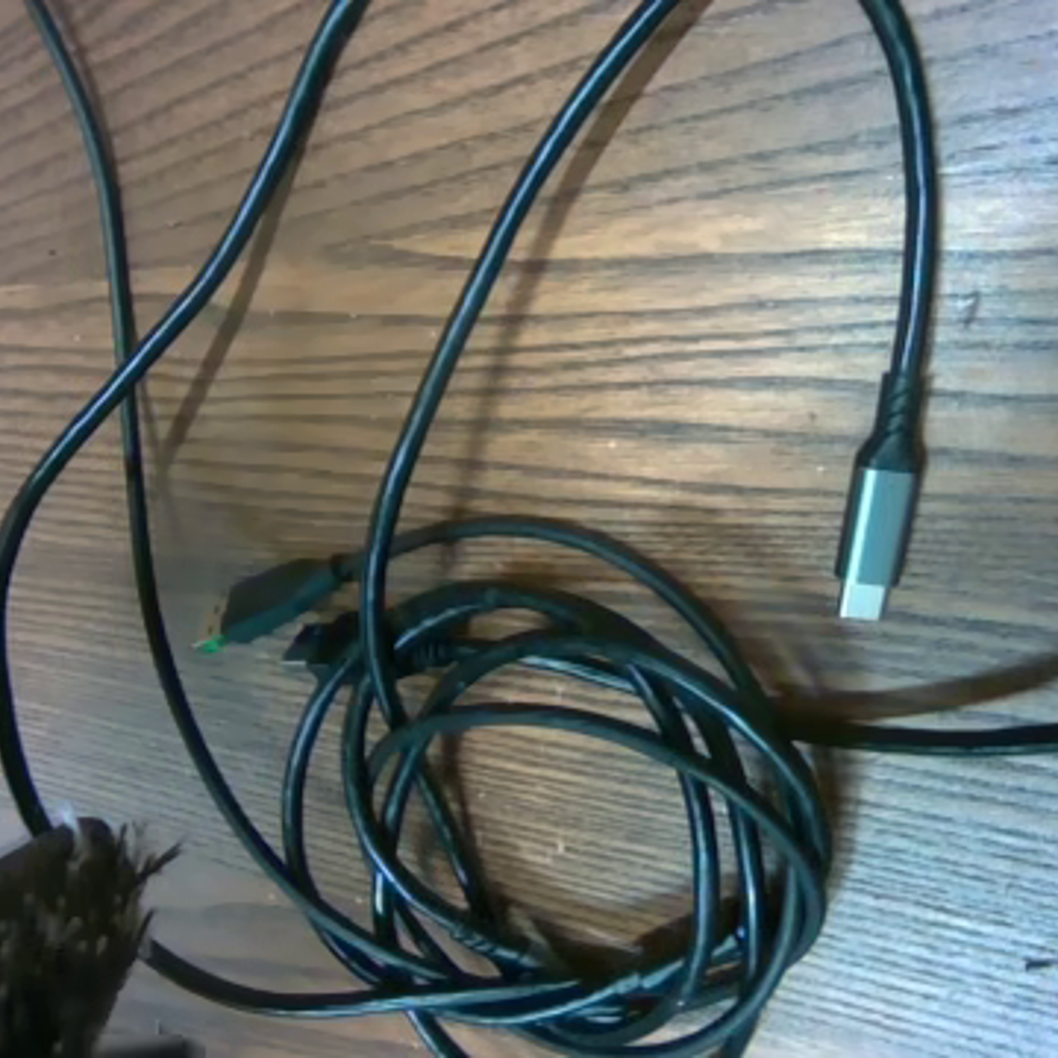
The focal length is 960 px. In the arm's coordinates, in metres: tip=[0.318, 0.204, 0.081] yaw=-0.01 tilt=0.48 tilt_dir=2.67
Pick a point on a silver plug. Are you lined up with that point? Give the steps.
Silver plug: pixel (871, 542)
Spot straight below the gripper: (829, 618)
Error right in the picture ≈ 0.008 m
Error up in the picture ≈ 0.016 m
Picture right, in the arm's axes = (cos(yaw), sin(yaw)) = (cos(-0.01), sin(-0.01)) = (1.000, -0.010)
Picture up, in the arm's axes = (-sin(yaw), cos(yaw)) = (0.010, 1.000)
Move = error right * picture right + error up * picture up = 0.008 * (1.000, -0.010) + 0.016 * (0.010, 1.000) = (0.008, 0.016) m
Target = tip + move = (0.318, 0.204) + (0.008, 0.016) = (0.326, 0.220) m
Distance to move = sqrt(0.008^2 + 0.016^2) = 0.018 m
Lined up (within 0.02 m)? 0.018 < 0.02, so yes
